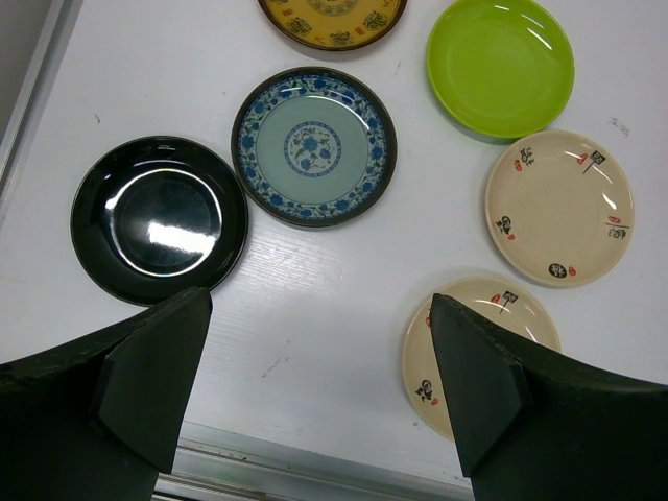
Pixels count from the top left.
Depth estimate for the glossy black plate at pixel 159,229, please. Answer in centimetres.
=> 36.2
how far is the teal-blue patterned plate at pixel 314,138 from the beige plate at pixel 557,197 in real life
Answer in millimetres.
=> 247
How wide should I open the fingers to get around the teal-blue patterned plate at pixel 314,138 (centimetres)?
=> 15.0
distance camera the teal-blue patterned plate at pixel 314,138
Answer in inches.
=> 15.2
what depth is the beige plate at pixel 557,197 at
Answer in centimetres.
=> 40.5
